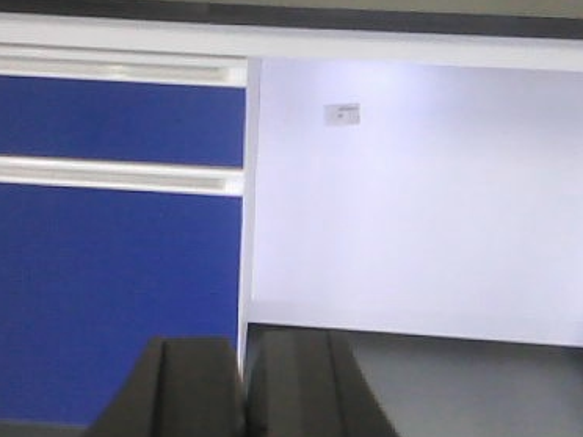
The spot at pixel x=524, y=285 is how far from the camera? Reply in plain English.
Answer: The depth is 1.5 metres.
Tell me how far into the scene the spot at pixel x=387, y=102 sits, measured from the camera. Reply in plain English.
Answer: About 1.3 metres from the camera.
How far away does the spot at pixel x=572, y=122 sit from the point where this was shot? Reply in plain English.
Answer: Estimated at 1.3 metres.
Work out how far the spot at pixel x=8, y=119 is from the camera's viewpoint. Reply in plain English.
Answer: I'd say 0.9 metres.
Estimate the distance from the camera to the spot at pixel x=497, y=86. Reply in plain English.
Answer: It's roughly 1.3 metres from the lens.
